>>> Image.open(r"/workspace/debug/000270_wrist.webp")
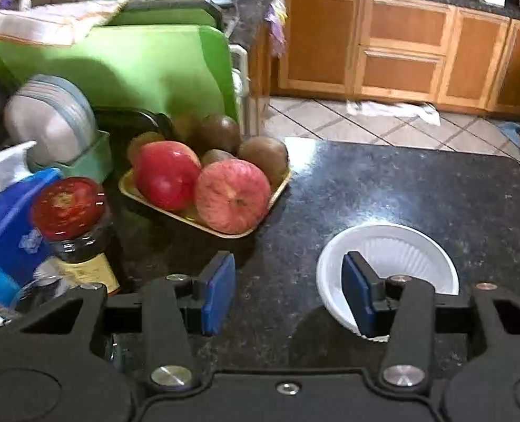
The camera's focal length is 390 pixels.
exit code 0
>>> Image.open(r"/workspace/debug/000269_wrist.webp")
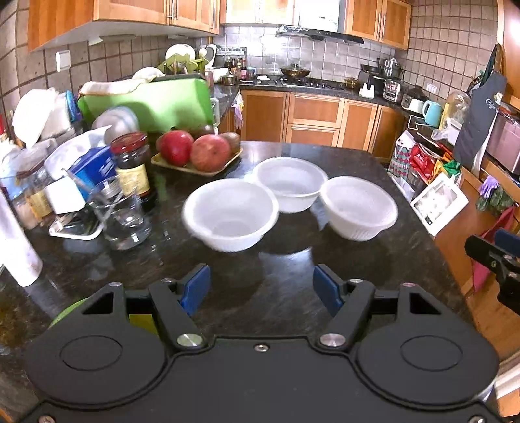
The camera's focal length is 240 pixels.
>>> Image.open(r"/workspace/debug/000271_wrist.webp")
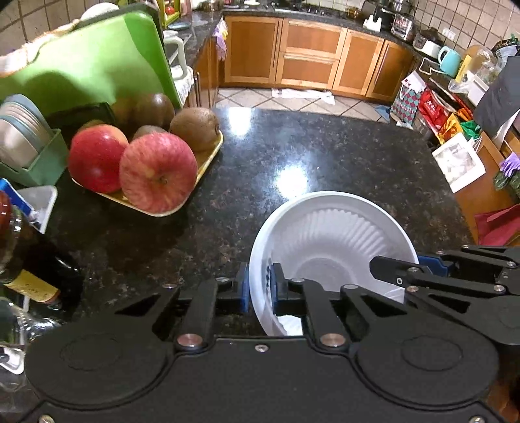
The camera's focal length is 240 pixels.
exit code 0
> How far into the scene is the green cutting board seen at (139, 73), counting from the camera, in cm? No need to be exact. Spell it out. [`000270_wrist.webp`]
fifty-one centimetres
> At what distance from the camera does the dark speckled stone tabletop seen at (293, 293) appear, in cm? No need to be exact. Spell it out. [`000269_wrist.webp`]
twenty-nine centimetres
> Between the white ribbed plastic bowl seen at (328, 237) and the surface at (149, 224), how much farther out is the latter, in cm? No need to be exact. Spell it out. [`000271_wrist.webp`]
four centimetres
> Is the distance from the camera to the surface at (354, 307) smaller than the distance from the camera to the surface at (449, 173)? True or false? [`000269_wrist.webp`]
true
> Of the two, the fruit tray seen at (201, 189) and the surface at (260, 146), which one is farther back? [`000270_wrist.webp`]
the surface at (260, 146)
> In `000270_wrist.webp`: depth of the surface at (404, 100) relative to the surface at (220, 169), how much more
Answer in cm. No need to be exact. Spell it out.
two hundred thirteen centimetres
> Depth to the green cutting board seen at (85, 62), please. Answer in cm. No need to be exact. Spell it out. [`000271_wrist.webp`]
twenty-three centimetres
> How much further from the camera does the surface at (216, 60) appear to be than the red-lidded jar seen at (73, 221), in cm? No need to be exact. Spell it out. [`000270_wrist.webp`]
twenty centimetres
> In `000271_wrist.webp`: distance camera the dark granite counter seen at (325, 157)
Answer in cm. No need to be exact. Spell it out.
thirty-two centimetres
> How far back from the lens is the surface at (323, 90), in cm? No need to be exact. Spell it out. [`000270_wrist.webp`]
two hundred fifty-six centimetres
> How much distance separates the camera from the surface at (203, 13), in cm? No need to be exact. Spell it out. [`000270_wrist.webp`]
fifty-two centimetres
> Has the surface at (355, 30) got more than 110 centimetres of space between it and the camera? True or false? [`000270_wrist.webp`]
true
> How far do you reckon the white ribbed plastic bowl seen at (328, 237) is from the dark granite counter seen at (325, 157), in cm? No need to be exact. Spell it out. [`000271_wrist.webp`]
fifteen centimetres
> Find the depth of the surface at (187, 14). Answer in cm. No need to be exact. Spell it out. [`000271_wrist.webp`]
one hundred thirty-seven centimetres
